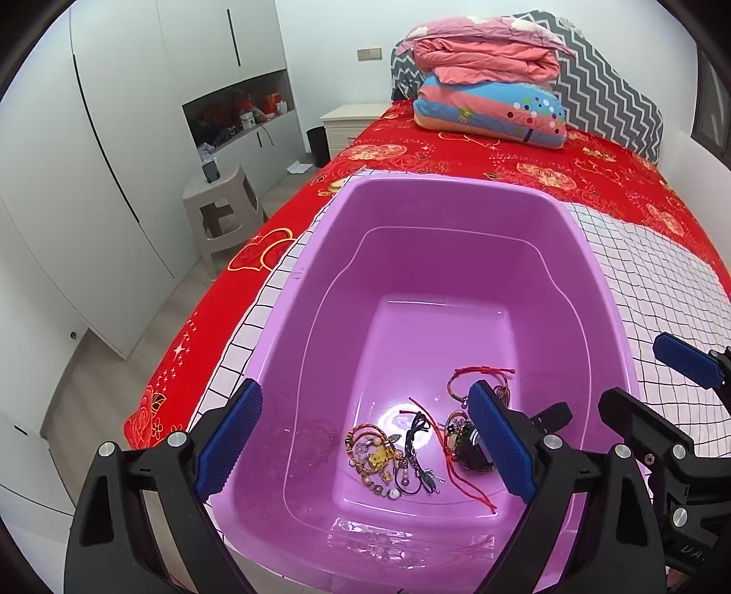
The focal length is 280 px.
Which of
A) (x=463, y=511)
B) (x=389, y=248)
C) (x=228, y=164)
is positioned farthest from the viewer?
(x=228, y=164)

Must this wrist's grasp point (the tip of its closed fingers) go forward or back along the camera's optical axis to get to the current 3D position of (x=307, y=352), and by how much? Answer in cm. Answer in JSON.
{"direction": "forward", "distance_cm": 8.4}

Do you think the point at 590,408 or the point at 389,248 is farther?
the point at 389,248

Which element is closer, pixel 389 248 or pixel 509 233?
pixel 509 233

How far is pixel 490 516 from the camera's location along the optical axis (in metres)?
0.217

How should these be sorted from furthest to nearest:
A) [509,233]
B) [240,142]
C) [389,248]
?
[240,142] > [389,248] > [509,233]

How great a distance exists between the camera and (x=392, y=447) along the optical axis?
28.2 cm

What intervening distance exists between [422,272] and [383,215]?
0.098m

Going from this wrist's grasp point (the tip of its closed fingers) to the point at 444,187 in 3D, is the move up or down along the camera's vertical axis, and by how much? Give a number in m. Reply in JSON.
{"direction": "up", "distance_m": 0.167}

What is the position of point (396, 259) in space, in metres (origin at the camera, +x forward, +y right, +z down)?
(0.370, 0.041, -0.061)

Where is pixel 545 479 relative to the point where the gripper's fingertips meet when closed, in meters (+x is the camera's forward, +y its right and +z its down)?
(-0.079, 0.047, 0.011)

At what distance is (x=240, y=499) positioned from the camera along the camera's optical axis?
11.7 cm

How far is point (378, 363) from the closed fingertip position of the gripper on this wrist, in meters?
0.227

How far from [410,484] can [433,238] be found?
0.290m

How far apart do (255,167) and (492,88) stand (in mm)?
1529

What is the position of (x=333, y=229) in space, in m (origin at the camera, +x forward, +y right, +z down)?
(0.251, -0.030, -0.070)

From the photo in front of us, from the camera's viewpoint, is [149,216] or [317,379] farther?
[149,216]

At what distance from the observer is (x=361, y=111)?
1484 millimetres

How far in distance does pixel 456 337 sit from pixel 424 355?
0.053m

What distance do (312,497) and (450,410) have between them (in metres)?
0.184

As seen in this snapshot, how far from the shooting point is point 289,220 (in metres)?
0.598

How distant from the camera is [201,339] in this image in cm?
41.1

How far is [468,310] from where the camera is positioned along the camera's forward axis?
38.9 centimetres

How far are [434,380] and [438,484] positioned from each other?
12.8 centimetres

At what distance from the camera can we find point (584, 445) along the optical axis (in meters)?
0.142

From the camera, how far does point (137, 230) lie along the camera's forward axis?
0.972 metres

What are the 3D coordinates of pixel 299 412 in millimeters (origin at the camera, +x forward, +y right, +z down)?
(201, -51, 82)
